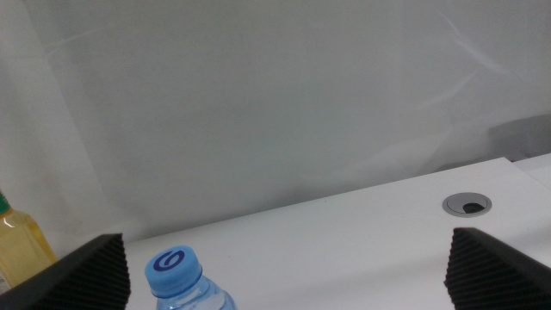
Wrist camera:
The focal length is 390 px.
Operator: Sorting objects by depth in ascending order, with depth measured from the camera, which comes first, the bottle located at (184, 291) or the round grey grommet located at (466, 205)?
Robot: the bottle
Operator: Leaving out the nearer of the round grey grommet located at (466, 205) and the blue cap located at (173, 268) to the camera, is the blue cap located at (173, 268) the one left?
Robot: no
Operator: Using only one horizontal arrow key, which one, right or left, walks a crosshair from the round grey grommet located at (466, 205) onto the bottle located at (184, 291)?
Robot: left
Operator: In a horizontally flipped copy of this photo, is the round grey grommet located at (466, 205) to the left or right of the bottle located at (184, 291)?
Robot: left
Operator: Where would you grab the blue cap located at (173, 268), its right or left side, to pull it out toward the nearest side edge of the image?
Robot: left
